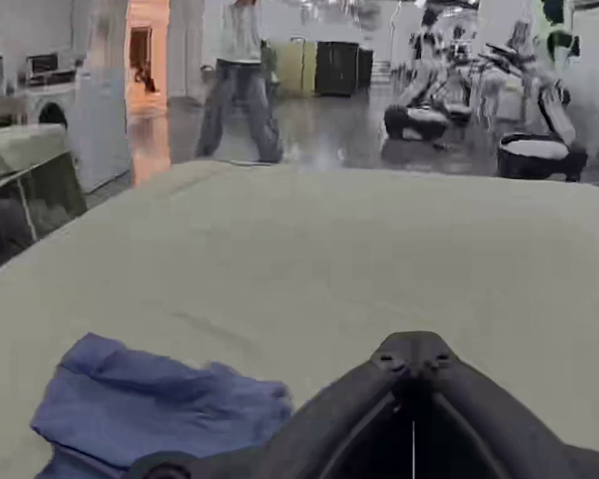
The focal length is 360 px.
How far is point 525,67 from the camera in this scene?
1864mm

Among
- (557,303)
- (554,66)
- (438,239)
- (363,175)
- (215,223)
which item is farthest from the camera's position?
(554,66)

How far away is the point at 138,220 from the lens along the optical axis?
2.774 feet

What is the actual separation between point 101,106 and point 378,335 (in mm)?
2567

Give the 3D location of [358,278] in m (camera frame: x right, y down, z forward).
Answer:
(0.091, 0.063, 0.565)

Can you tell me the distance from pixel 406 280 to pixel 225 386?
31.9cm

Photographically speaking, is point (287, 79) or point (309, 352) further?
point (287, 79)

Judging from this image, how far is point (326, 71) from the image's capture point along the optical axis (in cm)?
742.9

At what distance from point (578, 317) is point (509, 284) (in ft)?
0.41

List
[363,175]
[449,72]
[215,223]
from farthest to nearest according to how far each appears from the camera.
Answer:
[449,72] > [363,175] > [215,223]

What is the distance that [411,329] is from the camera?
1.421 feet

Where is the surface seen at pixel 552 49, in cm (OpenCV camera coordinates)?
(175.6, -136.0, 181.9)

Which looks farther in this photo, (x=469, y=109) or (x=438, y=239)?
(x=469, y=109)

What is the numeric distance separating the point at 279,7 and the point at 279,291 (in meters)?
8.48

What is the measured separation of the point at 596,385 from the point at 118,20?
28.499ft

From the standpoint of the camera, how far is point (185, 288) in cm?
56.3

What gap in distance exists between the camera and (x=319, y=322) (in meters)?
0.47

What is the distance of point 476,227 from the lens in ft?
2.31

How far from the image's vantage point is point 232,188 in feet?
3.45

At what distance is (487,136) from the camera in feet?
13.54

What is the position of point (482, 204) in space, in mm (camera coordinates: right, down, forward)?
(465, -83, 826)

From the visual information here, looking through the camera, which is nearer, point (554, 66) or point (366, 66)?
point (554, 66)

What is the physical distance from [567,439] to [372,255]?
0.44m
